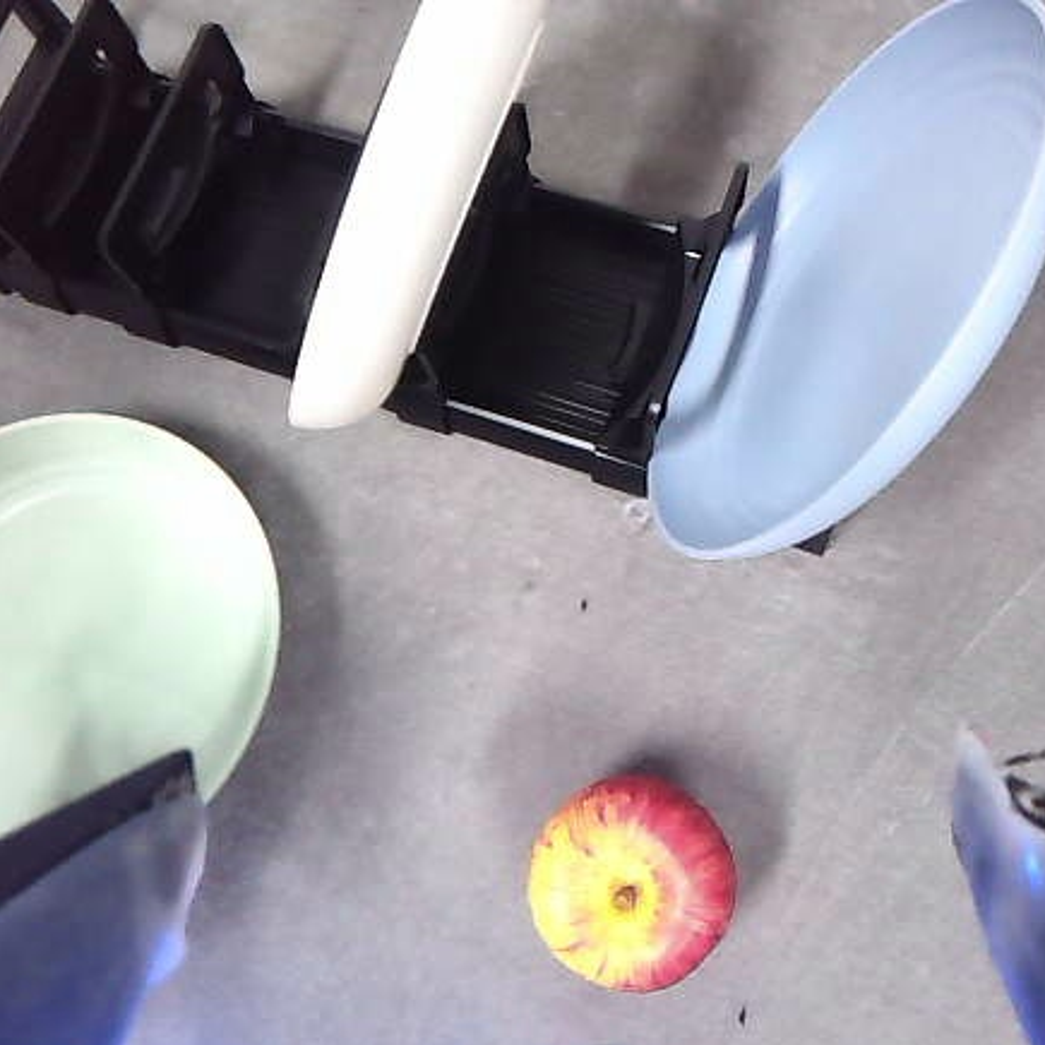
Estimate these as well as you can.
**Question:** If the robot picked up the green plate at (54, 611), which horizontal direction would it need to carry it to reach the apple?
**Answer:** right

**Question:** Estimate the width of the apple: is it above 9 cm? Answer yes or no.
**Answer:** no

**Question:** To get to the apple, does the green plate at (54, 611) need to travel up or down in the frame?
**Answer:** down

